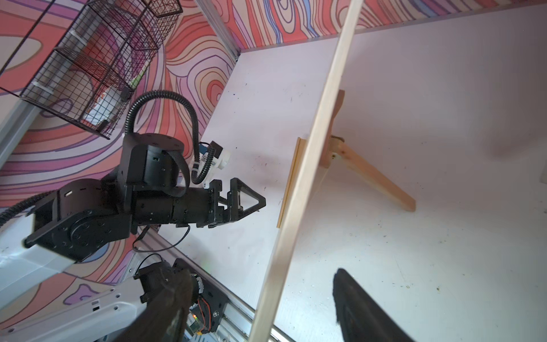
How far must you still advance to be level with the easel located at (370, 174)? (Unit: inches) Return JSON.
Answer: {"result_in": 6.8}
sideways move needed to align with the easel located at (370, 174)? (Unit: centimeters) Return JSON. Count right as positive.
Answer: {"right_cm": 14.4}
